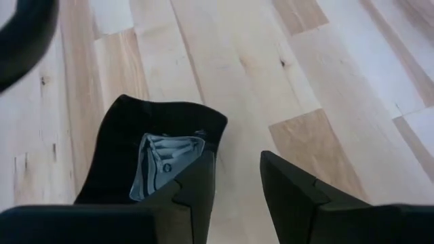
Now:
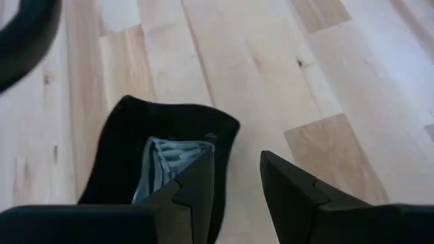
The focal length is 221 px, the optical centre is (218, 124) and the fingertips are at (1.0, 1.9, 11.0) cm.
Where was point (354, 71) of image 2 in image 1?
[332, 70]
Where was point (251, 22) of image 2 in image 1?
[238, 24]
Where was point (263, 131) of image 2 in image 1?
[249, 125]
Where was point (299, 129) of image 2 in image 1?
[282, 124]
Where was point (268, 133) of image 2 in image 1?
[254, 128]
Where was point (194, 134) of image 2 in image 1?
[186, 130]
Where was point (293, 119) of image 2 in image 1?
[276, 114]
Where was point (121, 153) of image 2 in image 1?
[118, 149]
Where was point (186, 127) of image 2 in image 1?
[178, 123]
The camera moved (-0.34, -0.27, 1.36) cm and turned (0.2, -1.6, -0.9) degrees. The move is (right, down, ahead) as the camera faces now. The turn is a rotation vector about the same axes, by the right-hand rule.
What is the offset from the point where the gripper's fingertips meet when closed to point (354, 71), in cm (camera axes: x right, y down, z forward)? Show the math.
In image 1: (332, 70)
Lens distortion: small, but there's too little parallax to triangulate reliably
Estimated depth ≈ 16.7 cm
Right of the camera ≈ 10.5 cm
Down from the camera ≈ -4.0 cm
From the fingertips = (right, down, depth) − fingertips = (10.5, -4.0, 16.7) − (1.0, 1.9, 11.0) = (9.5, -5.9, 5.7) cm
Is that point where the fingertips would close? no
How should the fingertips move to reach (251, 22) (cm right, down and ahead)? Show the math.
In image 1: (238, 24)
Lens distortion: small
Corrected for the turn = (238, 24) rotated by (-0.2, 1.6, 0.9) degrees = (246, 25)
Disparity in x = 246 − 251 = -5 px, too small to triangulate
Estimated depth ≈ 19.6 cm
Right of the camera ≈ 3.0 cm
Down from the camera ≈ -9.2 cm
From the fingertips = (right, down, depth) − fingertips = (3.0, -9.2, 19.6) − (1.0, 1.9, 11.0) = (2.0, -11.1, 8.6) cm
Is that point where the fingertips would close? no
